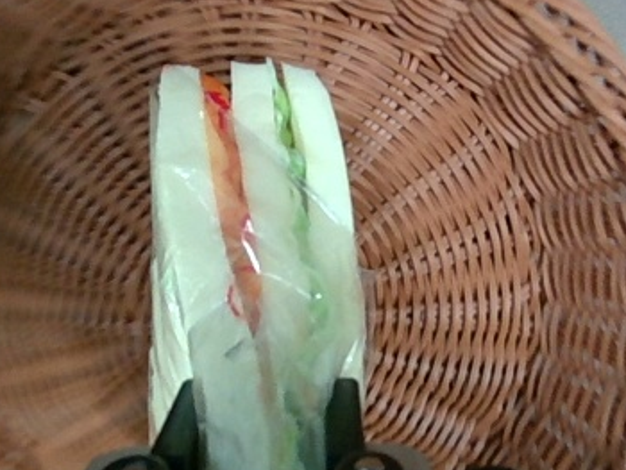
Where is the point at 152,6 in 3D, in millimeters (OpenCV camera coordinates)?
(-54, -78, 233)

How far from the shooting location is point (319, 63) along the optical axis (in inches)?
9.28

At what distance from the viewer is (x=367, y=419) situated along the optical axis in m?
0.262

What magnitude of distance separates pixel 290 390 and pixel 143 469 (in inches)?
1.46

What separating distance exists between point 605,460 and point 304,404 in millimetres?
134

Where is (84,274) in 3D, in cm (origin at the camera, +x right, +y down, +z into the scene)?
(-8.3, 1.4, 25.9)

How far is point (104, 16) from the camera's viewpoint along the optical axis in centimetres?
23.3

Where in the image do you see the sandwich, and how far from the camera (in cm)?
(249,263), 15.1 cm

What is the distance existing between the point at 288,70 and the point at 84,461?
186 millimetres

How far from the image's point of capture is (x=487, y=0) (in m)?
0.194

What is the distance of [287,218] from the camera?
15.5cm

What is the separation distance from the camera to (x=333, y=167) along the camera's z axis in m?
0.161

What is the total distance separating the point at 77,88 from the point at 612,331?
20.0 centimetres

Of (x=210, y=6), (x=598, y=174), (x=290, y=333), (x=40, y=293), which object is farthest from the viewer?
(x=40, y=293)

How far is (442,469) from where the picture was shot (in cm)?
27.2

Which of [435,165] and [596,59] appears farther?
[435,165]

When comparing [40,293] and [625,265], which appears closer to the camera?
[625,265]

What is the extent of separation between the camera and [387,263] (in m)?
0.251
